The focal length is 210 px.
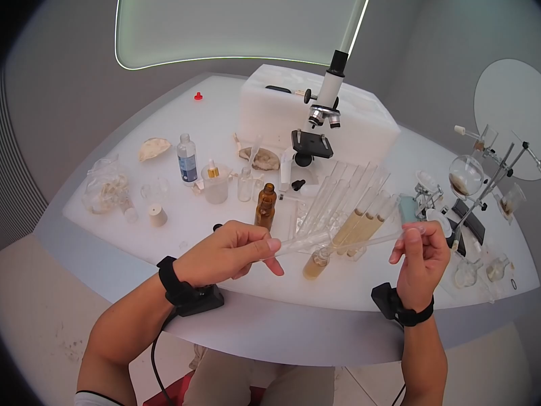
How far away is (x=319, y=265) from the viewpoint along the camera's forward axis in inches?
11.67

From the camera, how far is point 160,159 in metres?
0.442

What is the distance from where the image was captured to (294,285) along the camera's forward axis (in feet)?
1.058

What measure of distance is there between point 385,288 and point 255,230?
21.6 centimetres

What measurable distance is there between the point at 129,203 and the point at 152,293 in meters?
0.223

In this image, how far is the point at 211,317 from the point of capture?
26.8 cm

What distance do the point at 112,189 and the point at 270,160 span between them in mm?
375

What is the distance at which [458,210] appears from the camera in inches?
20.61

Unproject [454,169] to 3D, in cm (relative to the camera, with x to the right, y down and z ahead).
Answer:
(44.8, -8.2, 35.6)

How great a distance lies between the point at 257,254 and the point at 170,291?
4.43 inches

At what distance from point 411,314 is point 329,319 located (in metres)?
0.133

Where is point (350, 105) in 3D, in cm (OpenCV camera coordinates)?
(21.6, -27.1, 50.1)

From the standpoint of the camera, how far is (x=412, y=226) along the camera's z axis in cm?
20.1

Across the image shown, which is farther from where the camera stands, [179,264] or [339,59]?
[339,59]

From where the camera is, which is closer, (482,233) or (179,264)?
(179,264)

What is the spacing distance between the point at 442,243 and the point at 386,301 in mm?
131

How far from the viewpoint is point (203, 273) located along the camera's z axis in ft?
0.679

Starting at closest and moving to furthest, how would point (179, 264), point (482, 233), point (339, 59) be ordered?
point (179, 264), point (339, 59), point (482, 233)

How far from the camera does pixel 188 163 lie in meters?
0.380

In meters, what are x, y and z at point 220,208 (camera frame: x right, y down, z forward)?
(-0.098, 0.011, 0.399)

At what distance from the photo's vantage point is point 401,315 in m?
0.220

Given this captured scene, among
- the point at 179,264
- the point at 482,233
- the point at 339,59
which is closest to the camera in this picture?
the point at 179,264
